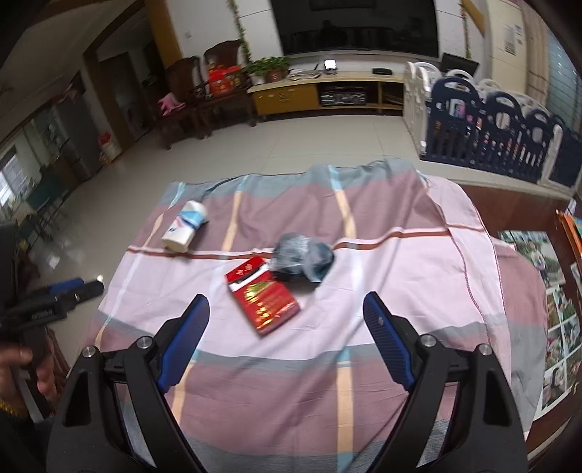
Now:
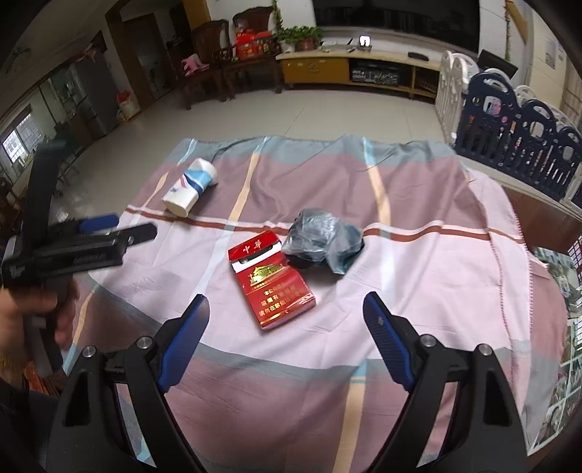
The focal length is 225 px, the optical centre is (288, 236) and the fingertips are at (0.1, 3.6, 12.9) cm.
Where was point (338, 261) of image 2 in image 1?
[314, 271]
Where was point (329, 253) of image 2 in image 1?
[305, 266]
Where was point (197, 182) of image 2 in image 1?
[192, 222]
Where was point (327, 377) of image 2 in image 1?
[316, 364]
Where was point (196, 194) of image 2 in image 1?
[192, 232]
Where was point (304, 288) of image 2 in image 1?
[289, 296]
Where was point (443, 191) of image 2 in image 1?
[401, 202]
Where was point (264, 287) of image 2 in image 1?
[257, 300]
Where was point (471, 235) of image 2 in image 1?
[431, 234]
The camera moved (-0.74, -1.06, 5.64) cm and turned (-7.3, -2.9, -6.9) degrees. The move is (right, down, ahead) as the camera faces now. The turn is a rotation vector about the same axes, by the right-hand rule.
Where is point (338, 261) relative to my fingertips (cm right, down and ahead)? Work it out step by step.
Same point in image 1: (314, 271)
Lens distortion: too large to triangulate
Depth ~ 20.7 cm
Right of the camera = (x - centre x) * depth / focal length = (338 - 288) * 20.7 / 225 = 4.6 cm
Down from the camera = (y - centre y) * depth / focal length = (261 - 236) * 20.7 / 225 = 2.3 cm
Offset = (right, down, depth) - fingertips = (4.6, 2.3, 20.7) - (0.1, 3.6, 12.9) = (4.5, -1.3, 7.8) cm
Would closing now pinch that exact spot? no
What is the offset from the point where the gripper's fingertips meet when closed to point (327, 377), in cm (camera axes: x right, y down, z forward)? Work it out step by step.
Same point in image 1: (316, 364)
Lens distortion: too large to triangulate
Depth ~ 15.5 cm
Right of the camera ~ 3.2 cm
Down from the camera ~ 11.6 cm
Offset = (right, down, depth) - fingertips = (3.2, 11.6, 15.5) - (0.1, 3.6, 12.9) = (3.1, 8.0, 2.6) cm
Would closing now pinch that exact spot? no
